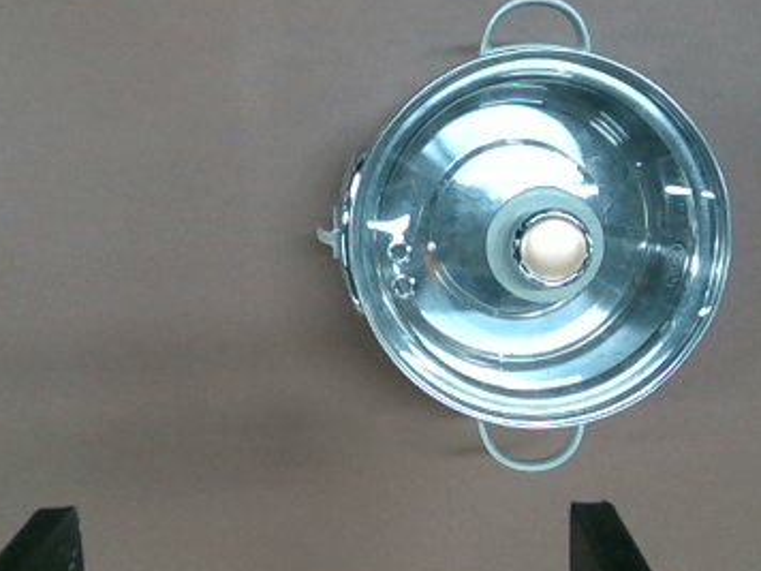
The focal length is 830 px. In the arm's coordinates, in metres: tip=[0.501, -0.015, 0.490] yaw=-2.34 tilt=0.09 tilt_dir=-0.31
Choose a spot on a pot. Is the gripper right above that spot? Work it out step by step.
Pot: at (531, 234)
Going straight down, the gripper lands at: (383, 289)
Gap right in the picture ≈ 0.087 m
Gap up in the picture ≈ 0.038 m
Picture right, in the arm's axes = (cos(yaw), sin(yaw)) = (cos(-2.34), sin(-2.34)) = (-0.696, -0.718)
Picture up, in the arm's axes = (-sin(yaw), cos(yaw)) = (0.718, -0.696)
Move = gap right × picture right + gap up × picture up = 0.087 × (-0.696, -0.718) + 0.038 × (0.718, -0.696) = (-0.033, -0.089) m
Goal = tip + move = (0.501, -0.015) + (-0.033, -0.089) = (0.468, -0.104) m
Length of the move = √((-0.033)² + (-0.089)²) = 0.095 m
Lined up (within 0.02 m)? 0.095 ≥ 0.02, so no
